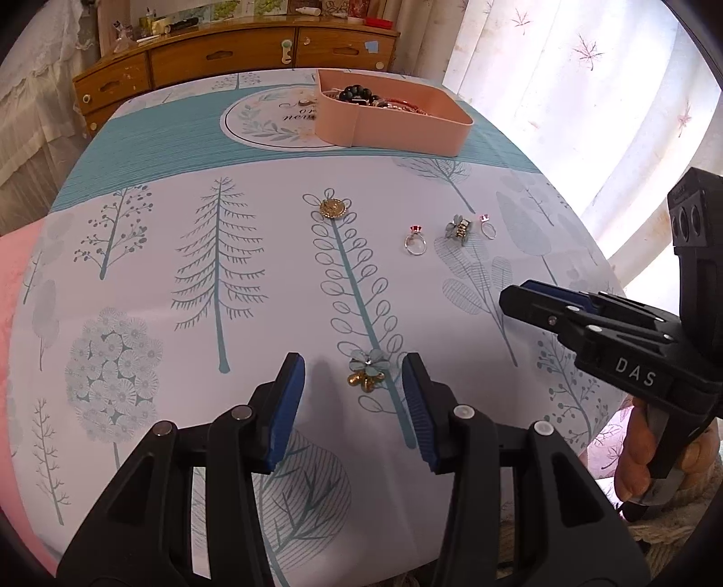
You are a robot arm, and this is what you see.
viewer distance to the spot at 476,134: 0.341 metres.
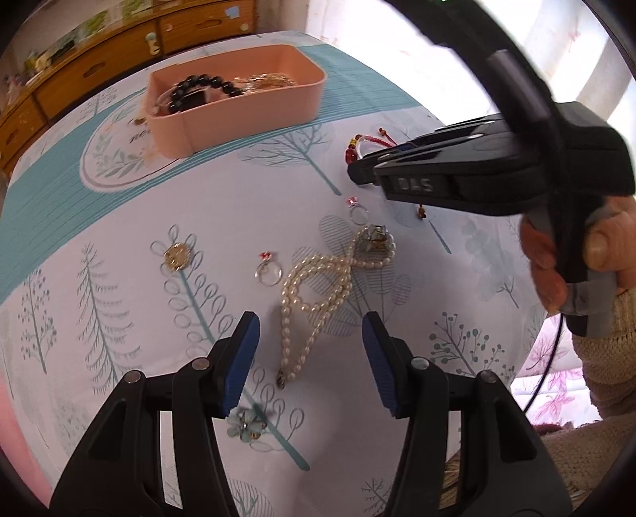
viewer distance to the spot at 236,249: 0.160 metres.
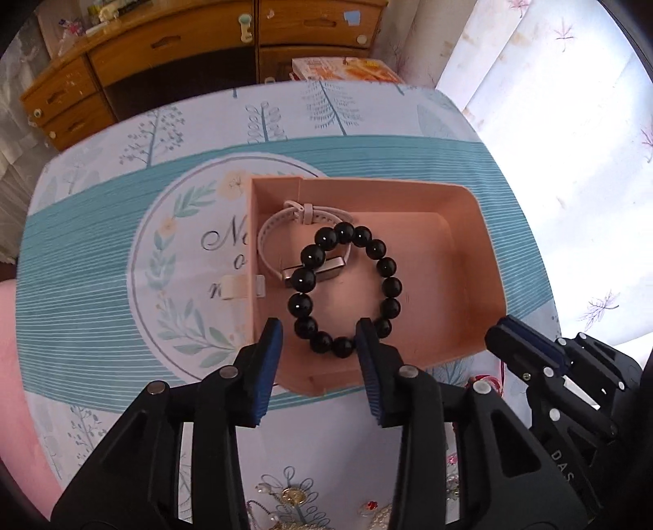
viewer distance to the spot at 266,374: 0.082 metres.
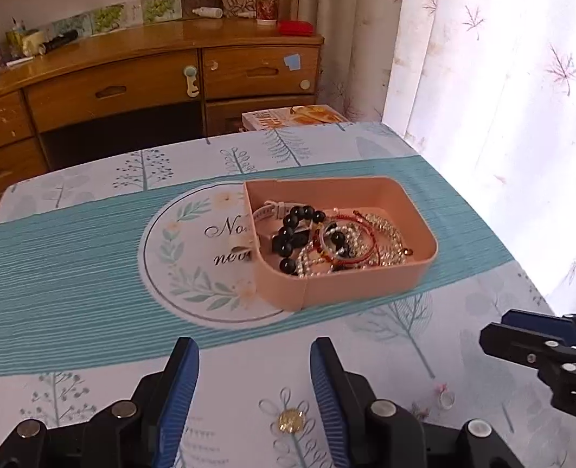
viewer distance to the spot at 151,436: 0.064 metres.
